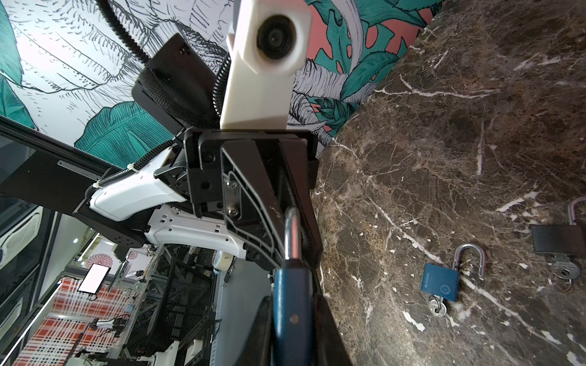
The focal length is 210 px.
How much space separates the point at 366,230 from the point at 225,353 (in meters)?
0.539

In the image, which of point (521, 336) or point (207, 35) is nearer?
point (521, 336)

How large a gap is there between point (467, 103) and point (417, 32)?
0.346 metres

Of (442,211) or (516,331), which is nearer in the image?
(516,331)

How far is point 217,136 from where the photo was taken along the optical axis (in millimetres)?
134

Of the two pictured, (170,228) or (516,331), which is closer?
(516,331)

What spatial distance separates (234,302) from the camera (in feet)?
2.221

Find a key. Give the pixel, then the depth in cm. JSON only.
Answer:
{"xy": [437, 307], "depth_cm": 25.6}

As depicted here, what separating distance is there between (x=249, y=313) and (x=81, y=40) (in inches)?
29.35

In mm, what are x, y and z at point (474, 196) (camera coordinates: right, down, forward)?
(252, 8, 280)

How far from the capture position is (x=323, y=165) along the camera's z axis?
610 millimetres

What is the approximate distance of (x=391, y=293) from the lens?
1.027 feet

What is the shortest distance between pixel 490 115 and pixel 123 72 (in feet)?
2.503

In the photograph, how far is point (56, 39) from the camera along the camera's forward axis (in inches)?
17.86

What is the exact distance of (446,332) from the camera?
0.806 feet

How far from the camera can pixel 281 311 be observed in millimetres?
64

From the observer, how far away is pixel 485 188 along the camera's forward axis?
27.5 cm

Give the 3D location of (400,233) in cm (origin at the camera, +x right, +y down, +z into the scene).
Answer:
(18.2, 6.8, 34.1)
